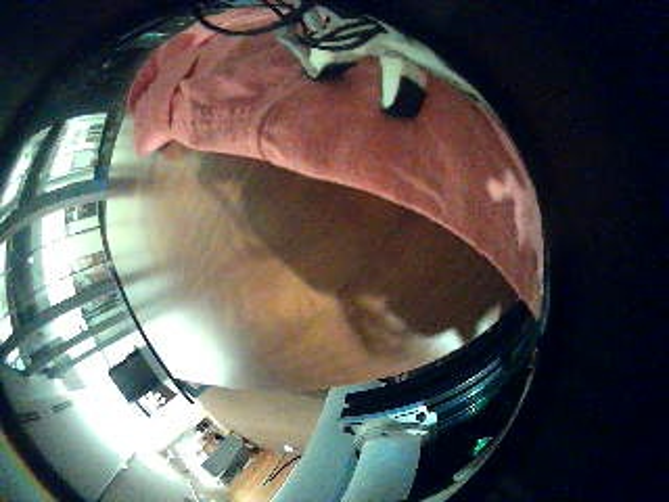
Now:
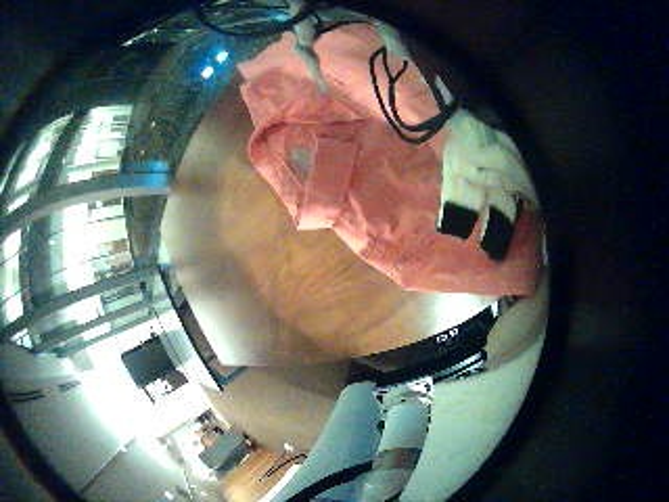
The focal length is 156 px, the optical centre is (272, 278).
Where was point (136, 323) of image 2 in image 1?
[120, 335]
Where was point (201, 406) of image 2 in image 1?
[198, 415]
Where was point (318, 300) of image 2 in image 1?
[198, 293]
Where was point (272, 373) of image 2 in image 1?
[257, 377]
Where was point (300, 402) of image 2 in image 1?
[290, 404]
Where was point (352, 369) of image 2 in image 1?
hidden
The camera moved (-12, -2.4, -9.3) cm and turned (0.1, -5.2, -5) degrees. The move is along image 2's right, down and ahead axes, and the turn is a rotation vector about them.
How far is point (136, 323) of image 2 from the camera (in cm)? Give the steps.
In image 1: (120, 335)
Lens distortion: too large to triangulate
Estimated depth: about 316.2 cm
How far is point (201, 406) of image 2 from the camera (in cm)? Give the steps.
In image 1: (198, 415)
Lens distortion: too large to triangulate
Estimated depth: about 486.6 cm
